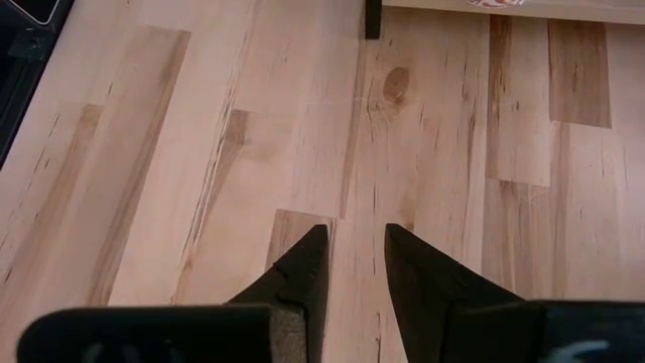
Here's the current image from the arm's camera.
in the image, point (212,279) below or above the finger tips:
below
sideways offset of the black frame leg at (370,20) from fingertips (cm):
right 2.0
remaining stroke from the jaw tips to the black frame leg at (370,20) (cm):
17.0
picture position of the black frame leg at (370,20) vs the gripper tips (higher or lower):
higher
